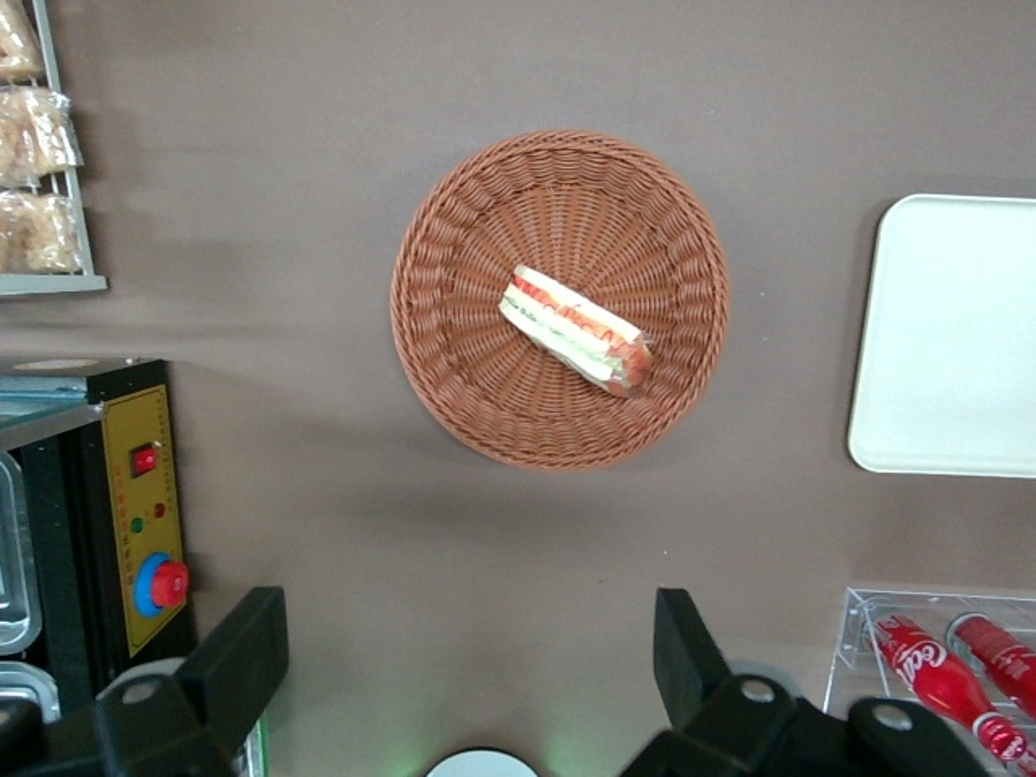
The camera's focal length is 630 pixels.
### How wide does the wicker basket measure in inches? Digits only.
11

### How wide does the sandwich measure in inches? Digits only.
2

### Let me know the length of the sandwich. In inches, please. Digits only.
6

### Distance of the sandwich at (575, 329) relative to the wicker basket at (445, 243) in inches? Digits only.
6

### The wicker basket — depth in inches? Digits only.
22

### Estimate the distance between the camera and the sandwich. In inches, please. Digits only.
20

